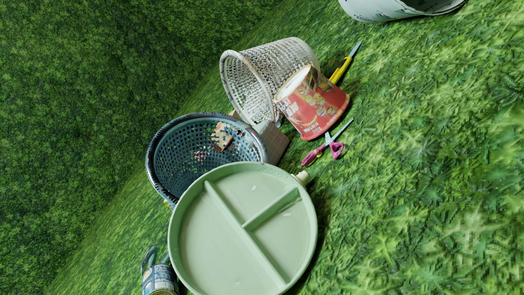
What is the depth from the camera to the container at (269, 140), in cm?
87.3
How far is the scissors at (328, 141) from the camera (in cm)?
71.3
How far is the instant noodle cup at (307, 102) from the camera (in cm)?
79.6
